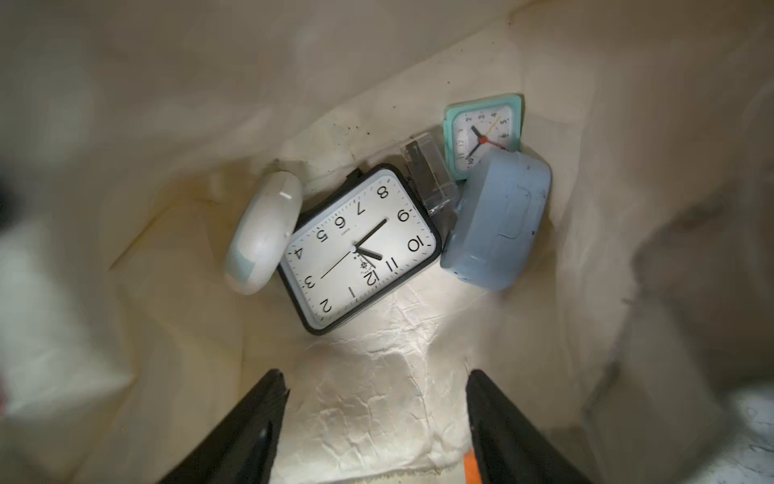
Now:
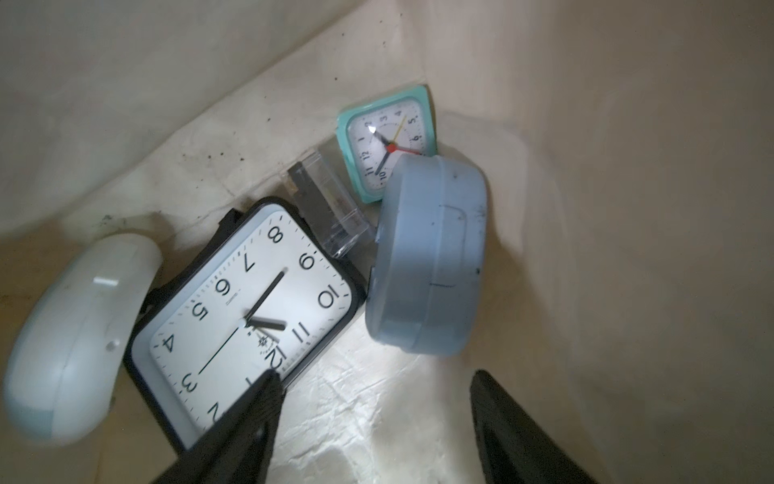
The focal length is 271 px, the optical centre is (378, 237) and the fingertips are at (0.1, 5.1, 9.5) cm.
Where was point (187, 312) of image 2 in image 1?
[313, 235]
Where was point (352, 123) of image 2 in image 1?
[457, 117]
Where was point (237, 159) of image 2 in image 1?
[365, 133]
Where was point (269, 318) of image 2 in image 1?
[370, 250]
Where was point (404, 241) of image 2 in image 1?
[484, 206]
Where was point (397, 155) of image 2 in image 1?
[486, 146]
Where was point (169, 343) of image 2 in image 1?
[299, 253]
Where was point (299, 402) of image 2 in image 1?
[376, 318]
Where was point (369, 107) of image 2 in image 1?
[473, 106]
